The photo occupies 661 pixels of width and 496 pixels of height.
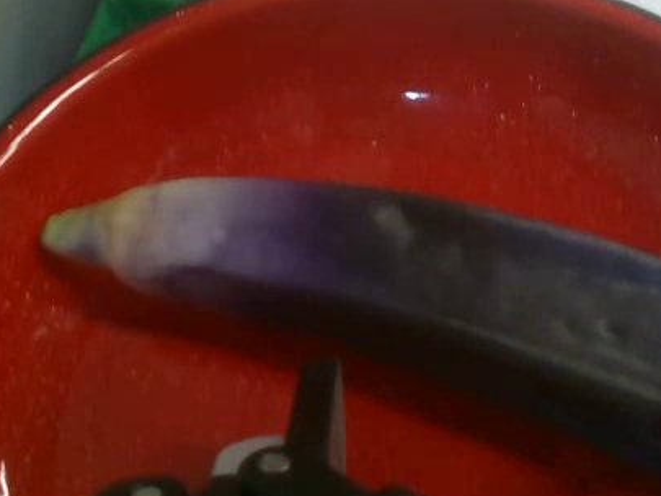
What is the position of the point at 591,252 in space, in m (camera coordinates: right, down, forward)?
(0.059, 0.001, 0.223)

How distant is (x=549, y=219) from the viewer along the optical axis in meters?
0.268

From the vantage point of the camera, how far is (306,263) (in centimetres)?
22.6

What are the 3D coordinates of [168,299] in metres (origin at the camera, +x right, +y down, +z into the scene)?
(-0.040, 0.013, 0.246)

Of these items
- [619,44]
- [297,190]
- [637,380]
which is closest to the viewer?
[637,380]

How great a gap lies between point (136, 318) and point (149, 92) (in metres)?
0.059

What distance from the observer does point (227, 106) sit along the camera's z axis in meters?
0.273

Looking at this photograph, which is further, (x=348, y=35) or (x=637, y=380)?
(x=348, y=35)

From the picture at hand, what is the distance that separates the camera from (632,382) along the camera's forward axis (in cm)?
21.0

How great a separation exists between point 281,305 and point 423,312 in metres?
0.035

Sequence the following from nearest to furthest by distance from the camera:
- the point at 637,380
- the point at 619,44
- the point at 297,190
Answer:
the point at 637,380 < the point at 297,190 < the point at 619,44

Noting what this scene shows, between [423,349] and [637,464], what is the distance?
0.054 meters

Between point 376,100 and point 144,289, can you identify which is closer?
point 144,289

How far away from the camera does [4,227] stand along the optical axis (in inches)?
9.33

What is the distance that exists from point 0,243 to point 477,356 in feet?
0.374

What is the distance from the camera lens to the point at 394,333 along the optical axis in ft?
0.740

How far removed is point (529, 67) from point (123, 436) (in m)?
0.148

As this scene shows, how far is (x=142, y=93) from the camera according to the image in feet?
0.849

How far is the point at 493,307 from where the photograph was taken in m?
0.217

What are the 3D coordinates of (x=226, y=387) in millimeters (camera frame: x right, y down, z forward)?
(-25, 34, 244)

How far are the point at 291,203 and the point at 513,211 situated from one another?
0.229 feet

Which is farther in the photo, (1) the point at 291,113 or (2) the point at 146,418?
(1) the point at 291,113

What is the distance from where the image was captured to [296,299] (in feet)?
0.747
